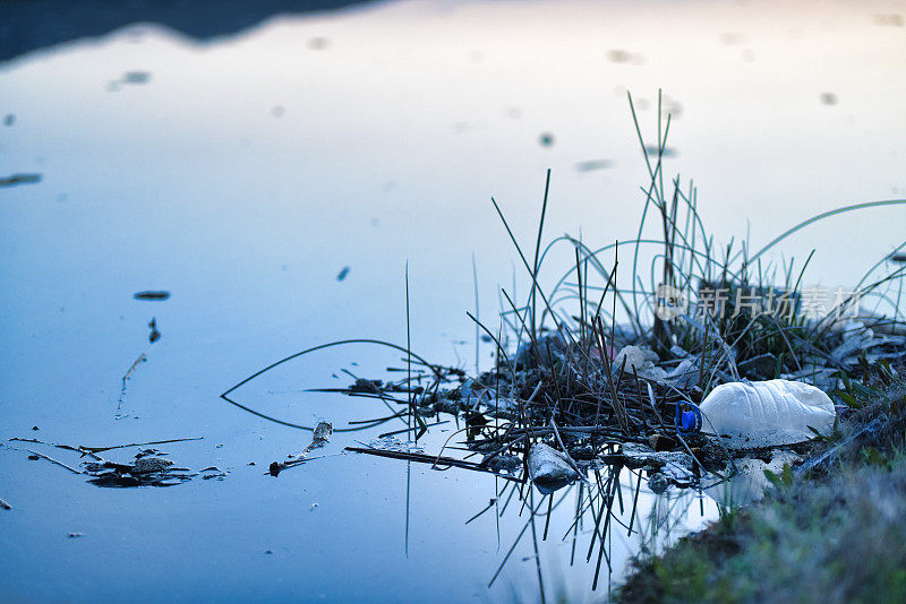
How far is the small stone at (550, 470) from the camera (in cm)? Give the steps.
Opposite edges: (528, 474), (580, 475)
Actual size: about 10.3 cm
Size in pixels = sqrt((580 - 528)^2 + (475 - 474)^2) = 52 px
Focal length: about 910 px
Distance = focal length * actual size / size in pixels = 910 * 10.3 / 52 = 180.2 cm
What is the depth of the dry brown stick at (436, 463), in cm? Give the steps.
Opposite edges: (345, 448), (516, 473)
Actual size: about 36.1 cm
Size in pixels = sqrt((516 - 345)^2 + (473 - 448)^2) = 173 px
Distance = focal length * actual size / size in pixels = 910 * 36.1 / 173 = 189.9 cm
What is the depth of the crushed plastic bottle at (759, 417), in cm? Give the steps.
Opposite edges: (702, 419), (835, 410)
Actual size: about 27.8 cm
Size in pixels = sqrt((835 - 702)^2 + (419 - 410)^2) = 133 px
Distance = focal length * actual size / size in pixels = 910 * 27.8 / 133 = 190.2 cm
